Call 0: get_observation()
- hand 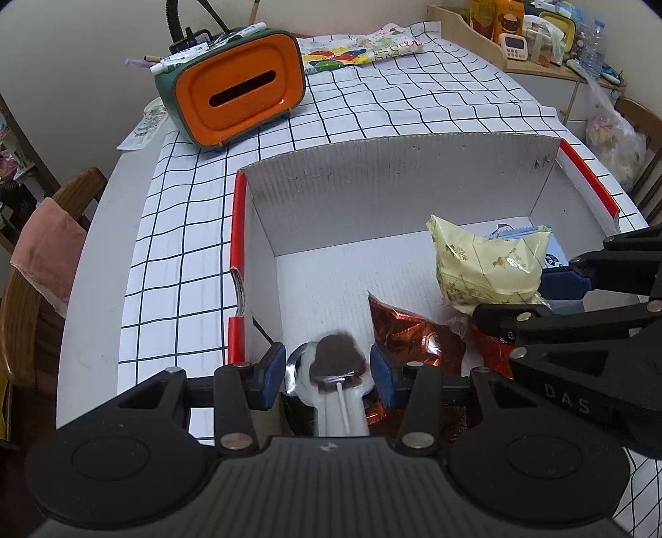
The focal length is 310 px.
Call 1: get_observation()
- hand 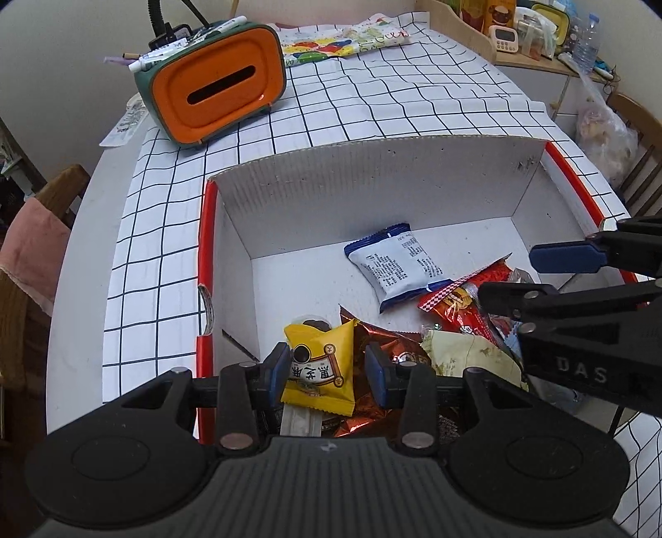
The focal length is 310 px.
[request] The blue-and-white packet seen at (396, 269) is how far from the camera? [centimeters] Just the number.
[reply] 24.6
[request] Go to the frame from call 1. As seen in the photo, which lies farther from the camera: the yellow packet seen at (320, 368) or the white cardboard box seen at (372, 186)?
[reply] white cardboard box
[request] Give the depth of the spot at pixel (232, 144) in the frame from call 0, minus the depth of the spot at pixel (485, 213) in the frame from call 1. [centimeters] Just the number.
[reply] 13.2
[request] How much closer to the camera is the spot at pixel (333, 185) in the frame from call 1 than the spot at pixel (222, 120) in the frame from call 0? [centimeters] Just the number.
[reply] 13.7
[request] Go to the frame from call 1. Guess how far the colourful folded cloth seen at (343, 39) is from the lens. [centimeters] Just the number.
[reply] 52.5
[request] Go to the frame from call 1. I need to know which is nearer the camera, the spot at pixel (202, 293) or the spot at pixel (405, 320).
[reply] spot at pixel (202, 293)
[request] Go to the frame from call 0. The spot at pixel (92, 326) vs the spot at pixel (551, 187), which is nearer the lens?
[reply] spot at pixel (551, 187)
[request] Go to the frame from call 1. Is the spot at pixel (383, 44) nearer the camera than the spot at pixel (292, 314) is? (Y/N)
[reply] N.
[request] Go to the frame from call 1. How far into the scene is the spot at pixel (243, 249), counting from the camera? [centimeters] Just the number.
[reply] 26.5
